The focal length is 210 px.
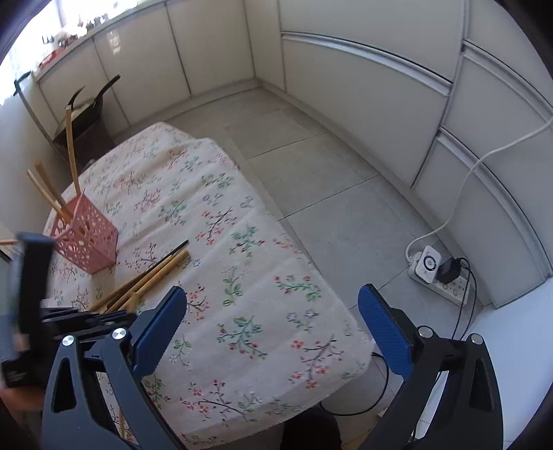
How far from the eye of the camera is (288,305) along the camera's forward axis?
0.681 ft

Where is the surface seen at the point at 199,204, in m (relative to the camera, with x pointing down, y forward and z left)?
(-0.035, 0.294, 0.106)

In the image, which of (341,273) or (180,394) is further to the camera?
(341,273)

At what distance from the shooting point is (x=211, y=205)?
0.290m

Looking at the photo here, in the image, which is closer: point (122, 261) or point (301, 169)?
point (122, 261)

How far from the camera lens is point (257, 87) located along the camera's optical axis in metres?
1.137

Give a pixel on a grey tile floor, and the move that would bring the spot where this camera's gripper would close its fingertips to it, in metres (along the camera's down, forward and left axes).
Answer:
[328, 172], offset (-0.221, 0.537, -0.183)

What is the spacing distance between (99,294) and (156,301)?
0.387 ft

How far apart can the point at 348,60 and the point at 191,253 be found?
63.6 centimetres

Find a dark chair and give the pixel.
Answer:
(86, 117)

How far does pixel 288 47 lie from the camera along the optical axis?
0.631 meters

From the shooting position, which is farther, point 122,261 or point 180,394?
point 122,261

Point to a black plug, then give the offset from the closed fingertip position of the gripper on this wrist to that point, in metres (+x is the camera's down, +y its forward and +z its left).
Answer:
(439, 270), offset (0.067, 0.277, -0.417)

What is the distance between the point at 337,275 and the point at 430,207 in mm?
316

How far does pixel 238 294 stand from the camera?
221 mm

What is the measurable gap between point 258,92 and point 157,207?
112.2cm

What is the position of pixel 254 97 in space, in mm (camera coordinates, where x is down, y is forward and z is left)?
(-760, 1062, 103)

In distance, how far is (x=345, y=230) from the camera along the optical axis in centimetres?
54.9

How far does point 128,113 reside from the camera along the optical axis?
0.860 metres

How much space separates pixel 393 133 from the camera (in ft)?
1.519
